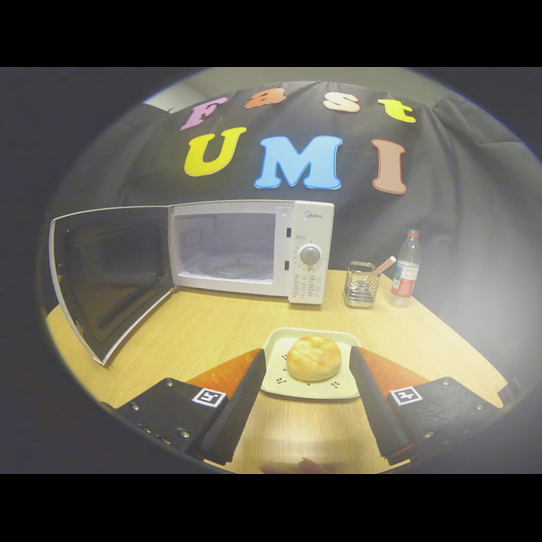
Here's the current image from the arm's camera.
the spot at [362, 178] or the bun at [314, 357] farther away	The spot at [362, 178].
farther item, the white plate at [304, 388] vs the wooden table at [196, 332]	The wooden table.
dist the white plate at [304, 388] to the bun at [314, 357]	5.2 centimetres.
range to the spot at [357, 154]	52.8 centimetres.
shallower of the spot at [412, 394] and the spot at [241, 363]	The spot at [412, 394].
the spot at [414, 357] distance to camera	20.3 centimetres.
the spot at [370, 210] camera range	58.3 centimetres.
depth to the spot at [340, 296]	44.5 centimetres.
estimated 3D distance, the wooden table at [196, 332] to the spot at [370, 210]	68.9 centimetres.
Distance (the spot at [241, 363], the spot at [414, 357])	28.2 centimetres.
